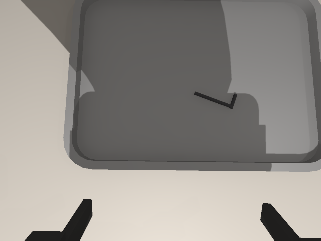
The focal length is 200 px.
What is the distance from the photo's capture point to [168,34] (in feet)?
0.61

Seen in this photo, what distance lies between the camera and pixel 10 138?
6.89 inches

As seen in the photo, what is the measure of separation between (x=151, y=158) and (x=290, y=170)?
111mm

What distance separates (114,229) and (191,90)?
5.23 inches

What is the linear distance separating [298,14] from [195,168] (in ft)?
0.57

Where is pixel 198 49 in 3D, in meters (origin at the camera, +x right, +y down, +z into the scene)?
(0.034, -0.064, 0.184)

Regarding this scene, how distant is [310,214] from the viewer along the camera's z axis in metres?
0.17

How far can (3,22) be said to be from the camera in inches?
7.46

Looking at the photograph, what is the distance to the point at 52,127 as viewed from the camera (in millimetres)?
177

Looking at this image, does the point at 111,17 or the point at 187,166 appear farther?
the point at 111,17

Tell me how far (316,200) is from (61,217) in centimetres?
21.4

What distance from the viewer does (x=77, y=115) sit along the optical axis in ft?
0.57

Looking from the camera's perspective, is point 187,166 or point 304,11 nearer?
point 187,166

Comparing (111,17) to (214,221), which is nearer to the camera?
(214,221)

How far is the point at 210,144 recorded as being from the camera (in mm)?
173

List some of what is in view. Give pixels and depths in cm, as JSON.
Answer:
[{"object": "hex key", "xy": [217, 101], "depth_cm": 17.5}, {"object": "tray", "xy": [180, 56], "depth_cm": 18.3}]

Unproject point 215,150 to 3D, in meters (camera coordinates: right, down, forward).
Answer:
(0.047, 0.026, 0.172)

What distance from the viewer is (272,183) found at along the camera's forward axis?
0.17m
